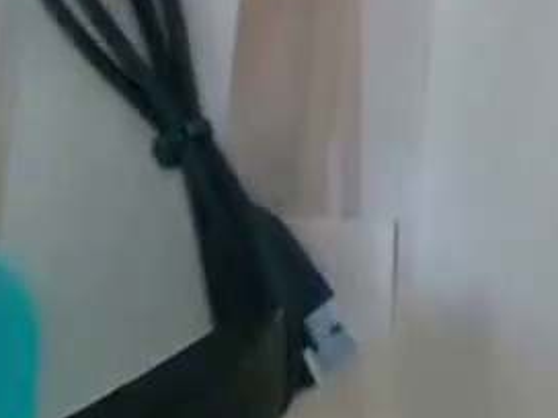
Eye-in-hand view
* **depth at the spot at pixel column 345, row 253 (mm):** 143
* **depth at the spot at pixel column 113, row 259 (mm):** 142
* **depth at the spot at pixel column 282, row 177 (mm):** 144
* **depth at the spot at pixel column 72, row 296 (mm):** 141
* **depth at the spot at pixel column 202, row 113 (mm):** 144
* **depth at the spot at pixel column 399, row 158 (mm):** 145
